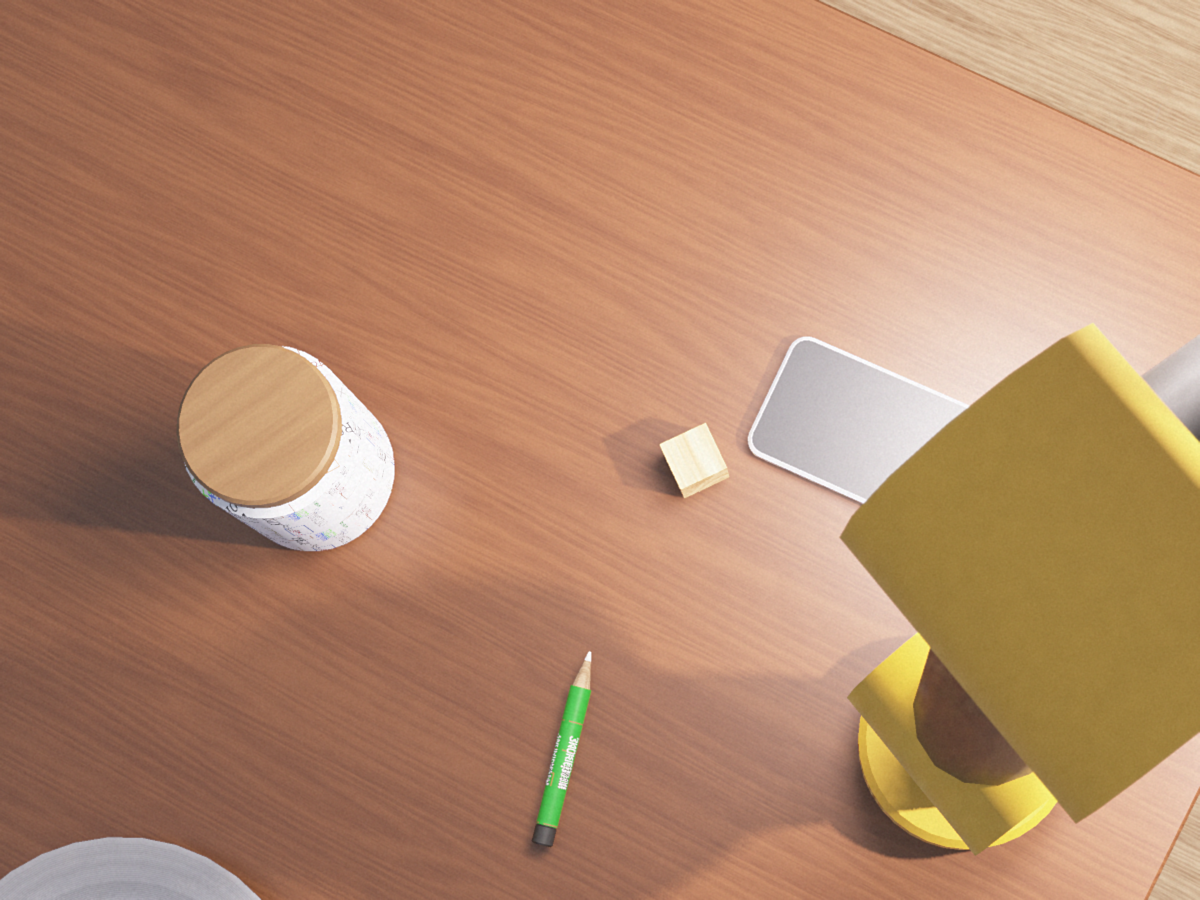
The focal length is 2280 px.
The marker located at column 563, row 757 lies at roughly 4.0 ft from the camera.
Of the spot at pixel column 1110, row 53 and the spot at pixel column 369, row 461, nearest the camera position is the spot at pixel column 369, row 461.
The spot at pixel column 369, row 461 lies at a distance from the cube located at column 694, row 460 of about 0.6 ft.
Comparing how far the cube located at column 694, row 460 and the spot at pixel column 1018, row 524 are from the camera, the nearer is the spot at pixel column 1018, row 524.
